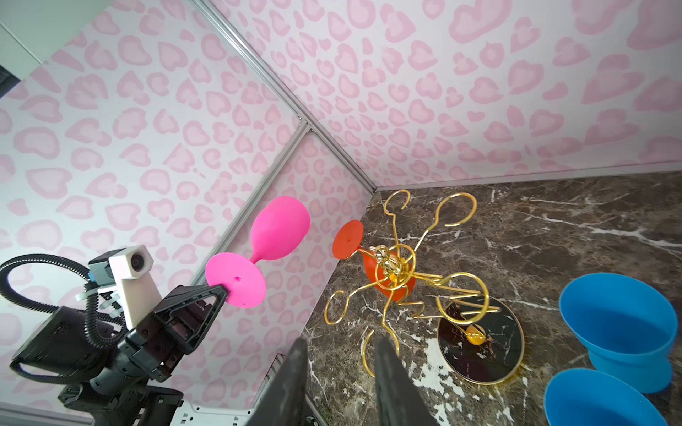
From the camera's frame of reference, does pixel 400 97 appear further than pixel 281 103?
No

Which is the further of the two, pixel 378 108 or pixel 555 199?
pixel 378 108

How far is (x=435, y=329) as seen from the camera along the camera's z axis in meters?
0.542

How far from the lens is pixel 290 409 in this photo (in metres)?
0.064

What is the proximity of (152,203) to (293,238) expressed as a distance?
548 millimetres

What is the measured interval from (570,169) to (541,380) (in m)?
0.426

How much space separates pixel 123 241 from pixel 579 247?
105.1cm

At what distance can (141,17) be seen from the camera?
0.641 m

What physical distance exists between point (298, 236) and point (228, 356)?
0.665 metres

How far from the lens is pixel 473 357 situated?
0.447 m

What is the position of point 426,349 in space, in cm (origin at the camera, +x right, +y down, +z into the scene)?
(19.6, 28.3, 53.3)

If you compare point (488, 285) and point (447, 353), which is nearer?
point (447, 353)

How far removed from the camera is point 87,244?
0.607 metres

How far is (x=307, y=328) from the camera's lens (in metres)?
0.855

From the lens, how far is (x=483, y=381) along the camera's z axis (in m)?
0.420

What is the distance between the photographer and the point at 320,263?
3.213 feet

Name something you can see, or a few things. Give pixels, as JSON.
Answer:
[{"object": "orange wine glass", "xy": [348, 239]}]

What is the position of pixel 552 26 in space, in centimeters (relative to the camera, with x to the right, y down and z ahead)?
(34.0, -27.9, 37.8)
